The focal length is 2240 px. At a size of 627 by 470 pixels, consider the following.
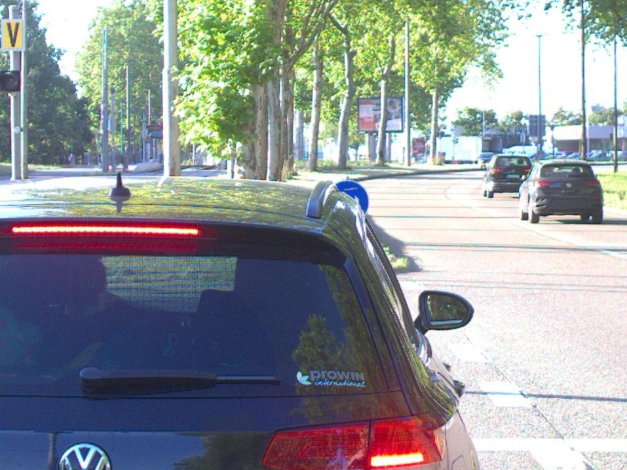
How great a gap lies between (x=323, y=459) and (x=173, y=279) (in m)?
0.59

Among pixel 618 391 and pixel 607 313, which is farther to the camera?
pixel 607 313

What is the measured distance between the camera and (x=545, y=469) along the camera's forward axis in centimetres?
1105

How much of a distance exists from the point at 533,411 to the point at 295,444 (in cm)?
883

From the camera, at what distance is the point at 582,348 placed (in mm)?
18029

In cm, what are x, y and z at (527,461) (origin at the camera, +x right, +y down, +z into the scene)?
(107, 113, 1127)

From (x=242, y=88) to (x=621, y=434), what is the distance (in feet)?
94.3

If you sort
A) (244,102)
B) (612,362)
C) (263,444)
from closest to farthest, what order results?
(263,444), (612,362), (244,102)

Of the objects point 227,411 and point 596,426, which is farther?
point 596,426

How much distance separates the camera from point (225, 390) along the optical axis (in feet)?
15.7

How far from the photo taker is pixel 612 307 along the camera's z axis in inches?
906

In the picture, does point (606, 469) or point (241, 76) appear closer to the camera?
point (606, 469)

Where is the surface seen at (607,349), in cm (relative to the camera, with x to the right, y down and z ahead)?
(235, 91, 1802)

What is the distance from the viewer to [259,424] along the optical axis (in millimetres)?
4775

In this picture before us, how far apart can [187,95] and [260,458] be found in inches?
1501

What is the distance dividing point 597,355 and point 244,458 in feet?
42.0

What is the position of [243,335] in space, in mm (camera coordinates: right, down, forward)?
(-151, 215, 4834)

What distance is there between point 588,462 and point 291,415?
22.1ft

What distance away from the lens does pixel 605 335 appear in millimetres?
19403

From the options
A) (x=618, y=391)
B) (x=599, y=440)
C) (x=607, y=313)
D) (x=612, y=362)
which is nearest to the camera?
(x=599, y=440)

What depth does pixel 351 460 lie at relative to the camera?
4.98 meters

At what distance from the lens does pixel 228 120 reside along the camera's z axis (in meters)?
40.6

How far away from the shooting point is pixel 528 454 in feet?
37.8
